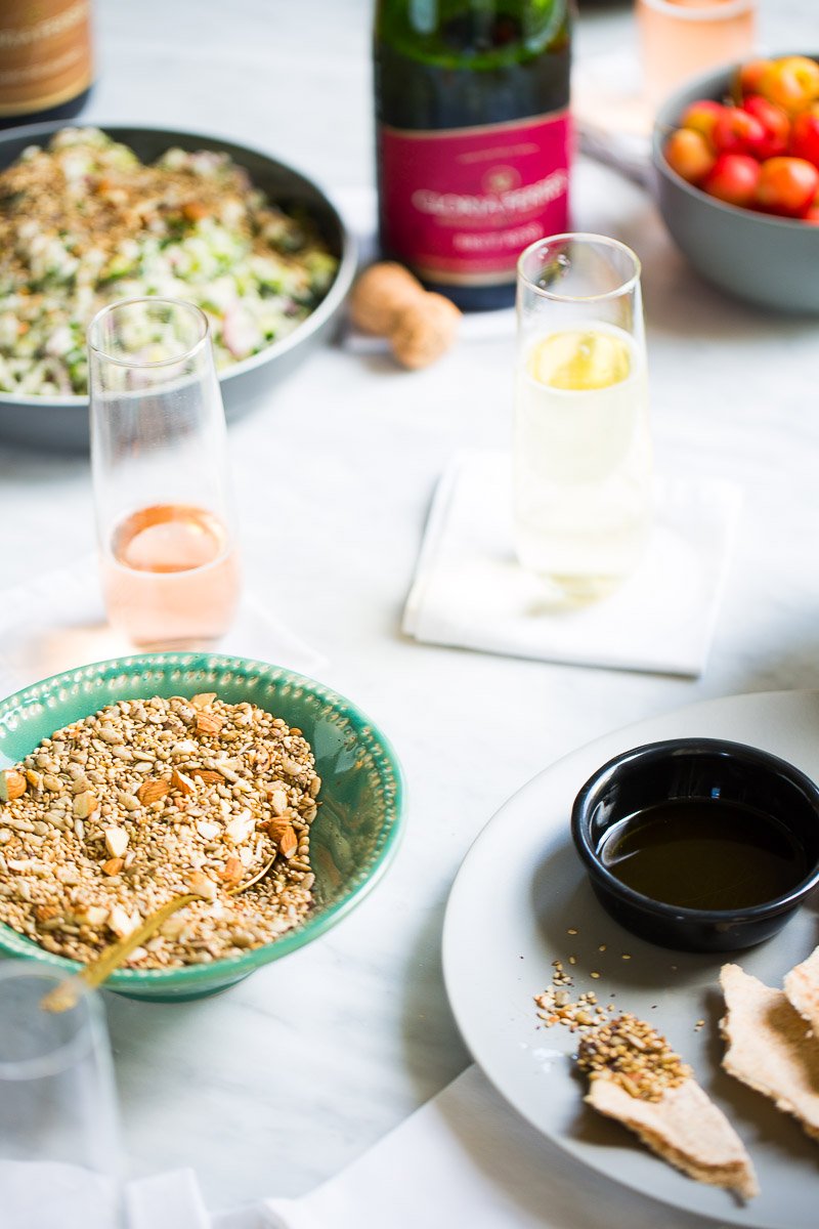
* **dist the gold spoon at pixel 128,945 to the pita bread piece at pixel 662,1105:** 161mm
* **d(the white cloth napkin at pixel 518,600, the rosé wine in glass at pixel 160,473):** 149mm
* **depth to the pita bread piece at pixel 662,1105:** 646mm
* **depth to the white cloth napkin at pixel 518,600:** 864mm
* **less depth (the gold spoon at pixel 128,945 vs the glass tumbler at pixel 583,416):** the gold spoon
